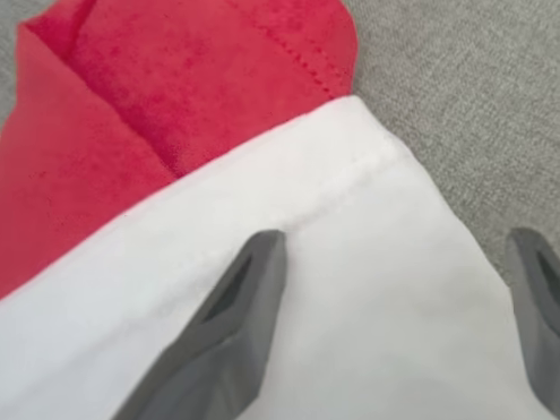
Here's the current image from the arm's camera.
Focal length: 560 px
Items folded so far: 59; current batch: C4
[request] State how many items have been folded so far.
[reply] 59 items
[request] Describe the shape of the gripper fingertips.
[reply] Narrow with rounded ends
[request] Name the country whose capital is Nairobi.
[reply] Nairobi is the capital of Kenya.
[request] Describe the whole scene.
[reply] A piece of white fabric lies partly over a red cloth on a grey textured surface. Two dark grey gripper fingers reach in from the bottom and right edges of the view.
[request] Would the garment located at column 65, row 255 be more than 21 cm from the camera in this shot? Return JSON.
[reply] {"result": false}
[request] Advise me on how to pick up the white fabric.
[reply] Pinch it gently near its folded corner and lift slowly so it doesn't drag the cloth beside it.
